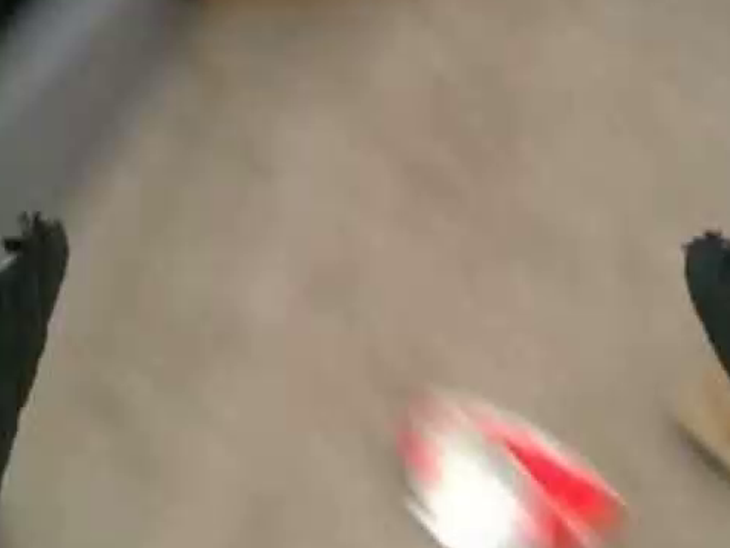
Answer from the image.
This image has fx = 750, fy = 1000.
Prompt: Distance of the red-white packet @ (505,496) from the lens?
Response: 0.620 meters.

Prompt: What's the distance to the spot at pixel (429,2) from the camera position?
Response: 1.235 meters.

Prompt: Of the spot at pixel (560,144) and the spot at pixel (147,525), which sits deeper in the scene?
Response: The spot at pixel (560,144).

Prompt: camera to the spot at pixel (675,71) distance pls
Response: 0.994 meters.

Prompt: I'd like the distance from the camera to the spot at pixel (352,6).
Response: 1.279 meters.

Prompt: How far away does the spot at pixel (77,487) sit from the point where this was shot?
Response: 0.716 meters.

